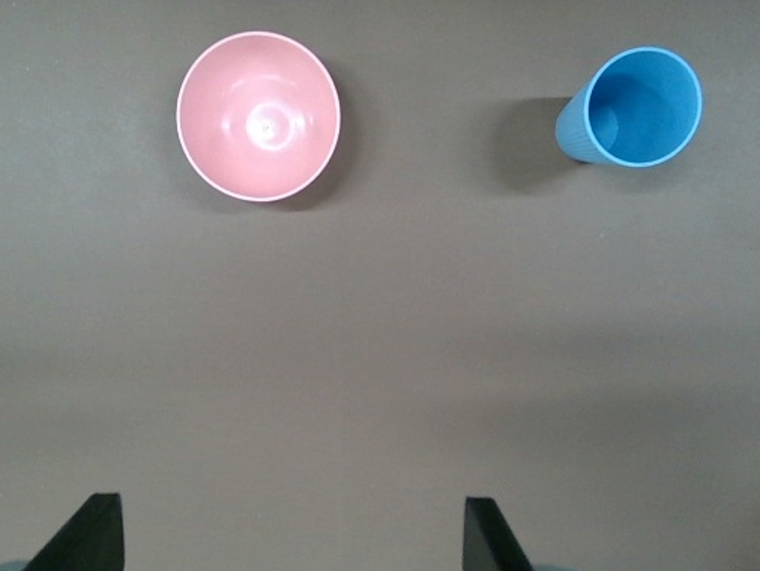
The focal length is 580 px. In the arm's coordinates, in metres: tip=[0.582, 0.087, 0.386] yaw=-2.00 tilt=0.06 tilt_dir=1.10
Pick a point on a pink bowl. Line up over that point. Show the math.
Pink bowl: pixel (259, 104)
Going straight down, the gripper lands at: (345, 315)
Offset right in the picture ≈ -0.073 m
Offset up in the picture ≈ 0.191 m
Picture right, in the arm's axes = (cos(yaw), sin(yaw)) = (cos(-2.00), sin(-2.00)) = (-0.416, -0.909)
Picture up, in the arm's axes = (-sin(yaw), cos(yaw)) = (0.909, -0.416)
Move = offset right × picture right + offset up × picture up = -0.073 × (-0.416, -0.909) + 0.191 × (0.909, -0.416) = (0.204, -0.013) m
Goal = tip + move = (0.582, 0.087) + (0.204, -0.013) = (0.786, 0.074) m
Distance to move = √(0.204² + (-0.013)²) = 0.204 m
Lined up before moving (within 0.02 m)? 0.204 ≥ 0.02, so no
